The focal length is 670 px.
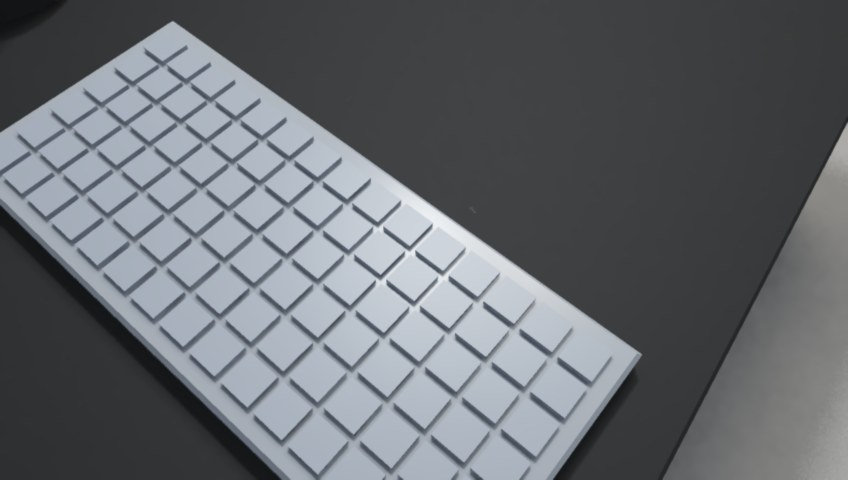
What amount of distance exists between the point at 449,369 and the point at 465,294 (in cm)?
3.6

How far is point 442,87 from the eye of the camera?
1.199 ft

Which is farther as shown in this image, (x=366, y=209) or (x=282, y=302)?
(x=366, y=209)

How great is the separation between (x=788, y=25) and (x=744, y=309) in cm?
19.9

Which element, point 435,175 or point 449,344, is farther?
point 435,175

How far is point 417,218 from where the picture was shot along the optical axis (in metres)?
0.30

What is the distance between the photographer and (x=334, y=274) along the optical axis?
286mm

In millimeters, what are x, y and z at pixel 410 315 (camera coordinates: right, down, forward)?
(-6, 31, 277)

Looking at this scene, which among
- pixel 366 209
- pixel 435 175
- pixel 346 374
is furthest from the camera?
pixel 435 175

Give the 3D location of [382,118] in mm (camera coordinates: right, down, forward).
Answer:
(-22, -64, 353)

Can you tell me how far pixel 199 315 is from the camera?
27.5 centimetres

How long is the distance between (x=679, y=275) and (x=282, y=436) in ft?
0.62

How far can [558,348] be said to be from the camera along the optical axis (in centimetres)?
27.3

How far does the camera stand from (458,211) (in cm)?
32.4

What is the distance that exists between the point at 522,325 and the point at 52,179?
0.22m

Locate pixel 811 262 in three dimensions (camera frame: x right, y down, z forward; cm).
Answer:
(64.7, 3.8, 111.5)

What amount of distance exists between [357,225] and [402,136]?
0.231 ft

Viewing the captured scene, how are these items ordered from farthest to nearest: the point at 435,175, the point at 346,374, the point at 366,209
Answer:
the point at 435,175 > the point at 366,209 > the point at 346,374

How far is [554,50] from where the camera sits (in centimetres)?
38.2

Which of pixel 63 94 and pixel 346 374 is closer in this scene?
pixel 346 374

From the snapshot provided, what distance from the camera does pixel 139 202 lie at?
303 mm

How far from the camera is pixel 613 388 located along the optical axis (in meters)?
0.27
